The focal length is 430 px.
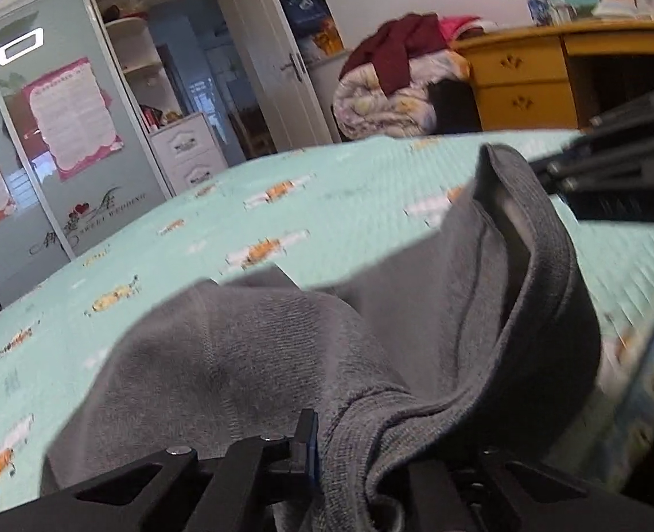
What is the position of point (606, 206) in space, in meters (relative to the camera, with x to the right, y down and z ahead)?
(0.100, -0.024, 0.129)

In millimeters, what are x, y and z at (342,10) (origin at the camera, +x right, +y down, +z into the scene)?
(93, -1617, 2343)

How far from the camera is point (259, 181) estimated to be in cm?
120.7

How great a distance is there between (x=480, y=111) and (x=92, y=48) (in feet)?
6.829

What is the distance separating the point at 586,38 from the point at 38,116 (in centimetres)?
251.3

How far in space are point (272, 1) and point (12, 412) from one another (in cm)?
274.3

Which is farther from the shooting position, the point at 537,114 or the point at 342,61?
the point at 342,61

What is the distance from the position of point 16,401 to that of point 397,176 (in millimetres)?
751

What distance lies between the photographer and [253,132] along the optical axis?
469.5 cm

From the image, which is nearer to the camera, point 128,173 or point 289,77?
point 128,173

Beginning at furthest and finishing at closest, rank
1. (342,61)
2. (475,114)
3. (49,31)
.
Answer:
(342,61), (49,31), (475,114)

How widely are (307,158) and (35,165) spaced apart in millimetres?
1684

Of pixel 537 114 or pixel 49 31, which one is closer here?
pixel 537 114

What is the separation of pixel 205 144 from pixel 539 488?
2620mm

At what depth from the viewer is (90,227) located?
214.1cm

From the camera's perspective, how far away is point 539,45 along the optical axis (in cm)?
112.7

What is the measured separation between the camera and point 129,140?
2.192 m

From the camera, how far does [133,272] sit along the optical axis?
85.9 centimetres

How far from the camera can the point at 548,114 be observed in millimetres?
1245

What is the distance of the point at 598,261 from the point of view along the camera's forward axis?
1.089ft

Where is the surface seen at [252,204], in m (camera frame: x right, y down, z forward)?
(-0.173, -0.144, 0.978)

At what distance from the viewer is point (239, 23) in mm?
2900

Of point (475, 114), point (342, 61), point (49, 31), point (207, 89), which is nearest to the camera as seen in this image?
point (475, 114)
